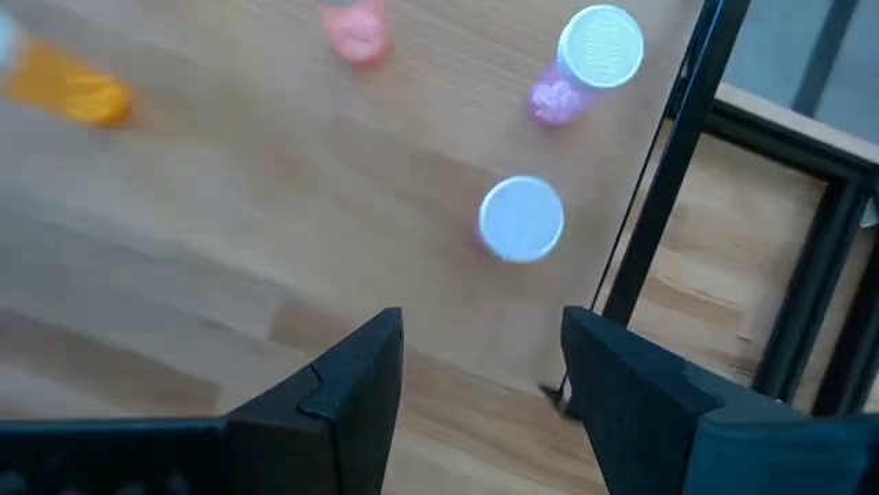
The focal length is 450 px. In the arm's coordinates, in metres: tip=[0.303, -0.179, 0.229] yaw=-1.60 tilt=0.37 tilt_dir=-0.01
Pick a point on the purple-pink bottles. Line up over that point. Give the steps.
Purple-pink bottles: pixel (602, 50)
Going straight down, the gripper lands at: (473, 290)
Offset right in the image ≈ 0.038 m
Offset up in the image ≈ 0.081 m
Image right, in the arm's axes = (cos(yaw), sin(yaw)) = (cos(-1.60), sin(-1.60)) = (-0.029, -1.000)
Image up, in the arm's axes = (-sin(yaw), cos(yaw)) = (1.000, -0.029)
Move = offset right × image right + offset up × image up = 0.038 × (-0.029, -1.000) + 0.081 × (1.000, -0.029) = (0.080, -0.040) m
New position = tip + move = (0.303, -0.179) + (0.080, -0.040) = (0.383, -0.219) m
Length of the move = √(0.080² + (-0.040)²) = 0.089 m
Already lined up (within 0.02 m)? 0.089 ≥ 0.02, so no
